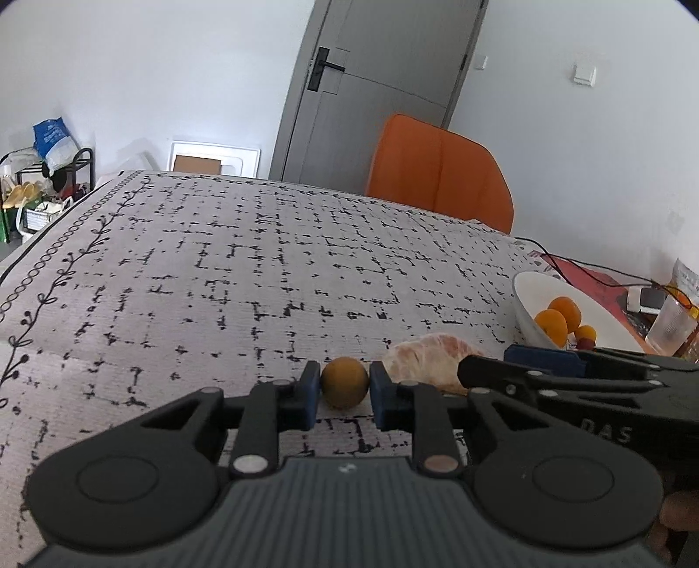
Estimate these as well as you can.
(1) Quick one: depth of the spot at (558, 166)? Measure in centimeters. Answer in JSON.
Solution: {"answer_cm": 93.6}
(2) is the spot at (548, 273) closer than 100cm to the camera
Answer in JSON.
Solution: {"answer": true}
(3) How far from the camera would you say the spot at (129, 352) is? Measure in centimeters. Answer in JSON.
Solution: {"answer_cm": 14.5}
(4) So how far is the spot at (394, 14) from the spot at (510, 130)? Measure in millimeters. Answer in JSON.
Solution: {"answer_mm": 841}
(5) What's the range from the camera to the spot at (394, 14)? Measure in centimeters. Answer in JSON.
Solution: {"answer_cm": 117.5}
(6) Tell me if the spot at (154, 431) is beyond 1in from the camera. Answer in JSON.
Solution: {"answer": true}
